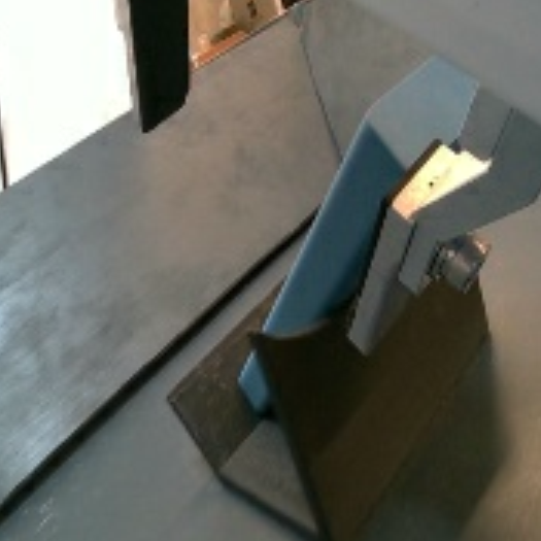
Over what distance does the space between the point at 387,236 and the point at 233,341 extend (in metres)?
0.14

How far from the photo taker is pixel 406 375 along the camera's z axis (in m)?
0.20

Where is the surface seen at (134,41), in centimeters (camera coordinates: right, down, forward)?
(-5.3, -6.7, 18.7)

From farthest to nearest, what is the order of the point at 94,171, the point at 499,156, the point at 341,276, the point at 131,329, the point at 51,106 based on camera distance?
the point at 51,106
the point at 94,171
the point at 131,329
the point at 341,276
the point at 499,156

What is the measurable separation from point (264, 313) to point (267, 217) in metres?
0.20

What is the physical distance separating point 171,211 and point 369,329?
1.020 feet

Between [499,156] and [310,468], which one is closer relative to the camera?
[499,156]

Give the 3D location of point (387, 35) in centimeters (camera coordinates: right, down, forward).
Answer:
(11.5, -17.5, 50.1)

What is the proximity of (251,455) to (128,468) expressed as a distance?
3.85 inches

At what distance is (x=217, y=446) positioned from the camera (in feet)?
0.79

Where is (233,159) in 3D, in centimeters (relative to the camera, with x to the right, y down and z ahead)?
(-3.9, -8.5, 49.6)

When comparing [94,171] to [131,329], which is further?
[94,171]

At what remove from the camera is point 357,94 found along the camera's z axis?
0.52 m

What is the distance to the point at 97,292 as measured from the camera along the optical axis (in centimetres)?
39.3

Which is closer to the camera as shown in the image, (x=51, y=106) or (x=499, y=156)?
(x=499, y=156)

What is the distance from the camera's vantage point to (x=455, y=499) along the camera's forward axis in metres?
0.18

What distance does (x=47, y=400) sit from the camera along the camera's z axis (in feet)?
1.12

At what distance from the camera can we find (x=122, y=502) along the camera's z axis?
0.863 feet

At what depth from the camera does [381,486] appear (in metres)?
0.19

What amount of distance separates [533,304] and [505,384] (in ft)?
0.16

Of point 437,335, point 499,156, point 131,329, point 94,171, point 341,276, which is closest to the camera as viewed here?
point 499,156

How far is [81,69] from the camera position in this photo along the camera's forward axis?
56.5 centimetres

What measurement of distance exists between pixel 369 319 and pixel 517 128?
0.220 feet
